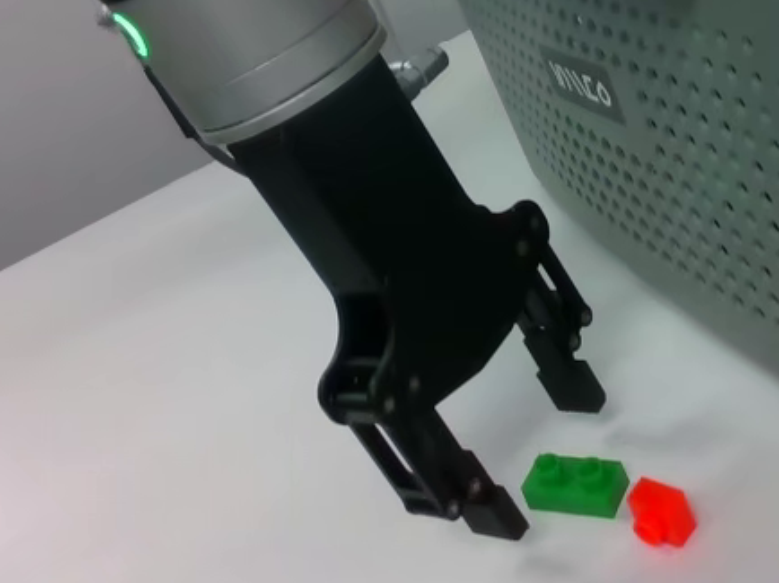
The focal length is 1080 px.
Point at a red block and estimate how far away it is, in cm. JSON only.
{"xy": [665, 512], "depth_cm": 32.6}
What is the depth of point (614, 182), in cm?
40.1
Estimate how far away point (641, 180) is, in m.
0.376
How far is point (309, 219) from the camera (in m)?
0.270
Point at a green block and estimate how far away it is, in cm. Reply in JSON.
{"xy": [575, 485], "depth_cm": 35.1}
